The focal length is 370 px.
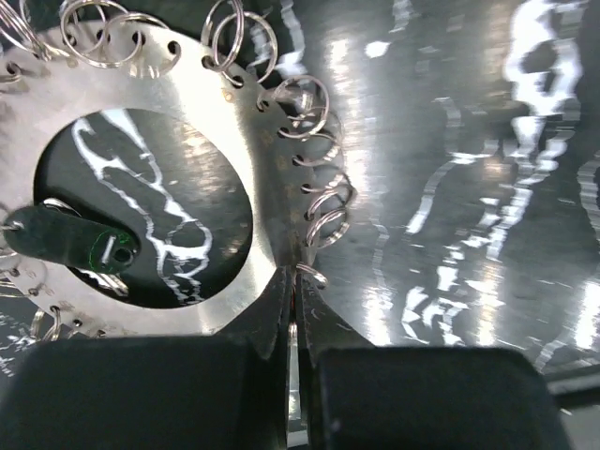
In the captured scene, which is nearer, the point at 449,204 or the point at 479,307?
the point at 449,204

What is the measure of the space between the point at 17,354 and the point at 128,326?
6.3 cm

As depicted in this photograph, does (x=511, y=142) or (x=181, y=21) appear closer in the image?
(x=181, y=21)

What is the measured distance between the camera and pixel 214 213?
154mm

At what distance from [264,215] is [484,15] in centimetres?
10.8

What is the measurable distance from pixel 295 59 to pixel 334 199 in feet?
0.185

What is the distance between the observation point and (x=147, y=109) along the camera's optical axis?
0.130 metres

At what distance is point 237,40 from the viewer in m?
0.123

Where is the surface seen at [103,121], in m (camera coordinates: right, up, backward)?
(-0.073, 0.039, -0.133)

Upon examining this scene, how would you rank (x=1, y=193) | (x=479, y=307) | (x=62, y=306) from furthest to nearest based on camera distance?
(x=479, y=307), (x=62, y=306), (x=1, y=193)

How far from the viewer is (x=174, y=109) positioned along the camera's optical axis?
130 mm

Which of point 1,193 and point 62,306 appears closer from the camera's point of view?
point 1,193

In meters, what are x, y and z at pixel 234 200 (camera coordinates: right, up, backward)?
(-0.028, 0.012, -0.152)

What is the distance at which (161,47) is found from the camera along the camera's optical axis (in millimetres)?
120

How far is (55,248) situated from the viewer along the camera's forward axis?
0.142m

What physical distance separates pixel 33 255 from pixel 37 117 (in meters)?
0.054

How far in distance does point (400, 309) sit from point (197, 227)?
0.109m

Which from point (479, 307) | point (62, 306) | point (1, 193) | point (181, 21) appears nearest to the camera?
point (181, 21)

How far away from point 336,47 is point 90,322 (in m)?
0.162

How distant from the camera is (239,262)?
16.6 centimetres

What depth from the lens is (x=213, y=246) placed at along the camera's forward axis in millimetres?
161

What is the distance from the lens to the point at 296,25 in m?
0.123

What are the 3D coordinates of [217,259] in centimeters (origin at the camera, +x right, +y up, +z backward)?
(-3.8, -1.4, -16.5)
